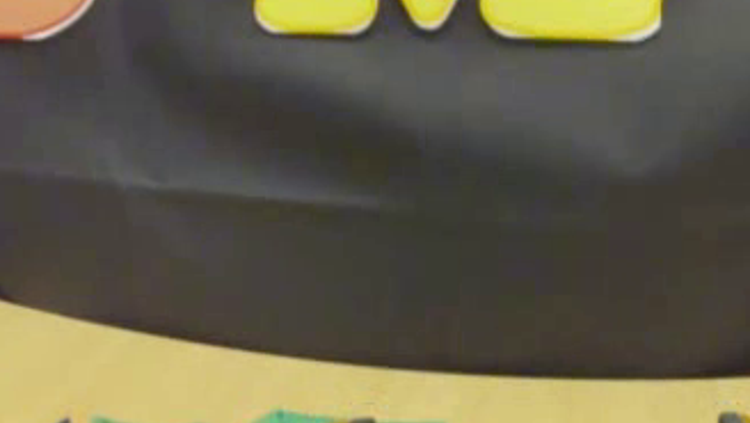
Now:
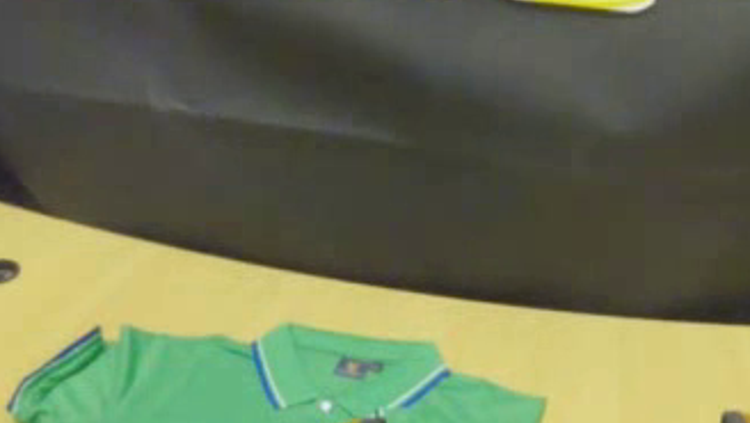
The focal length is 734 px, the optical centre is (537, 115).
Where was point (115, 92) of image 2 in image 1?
[77, 164]
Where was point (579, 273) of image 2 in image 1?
[604, 335]
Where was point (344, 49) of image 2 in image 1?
[321, 105]
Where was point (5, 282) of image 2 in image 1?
out of view
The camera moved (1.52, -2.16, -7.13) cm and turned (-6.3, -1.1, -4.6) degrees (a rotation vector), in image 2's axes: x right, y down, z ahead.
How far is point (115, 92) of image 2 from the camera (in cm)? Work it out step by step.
Match in image 1: (77, 164)
Lens distortion: too large to triangulate
Depth by eye ≈ 70.3 cm
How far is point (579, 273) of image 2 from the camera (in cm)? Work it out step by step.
Match in image 1: (604, 335)
Lens distortion: too large to triangulate
Depth by eye ≈ 74.3 cm
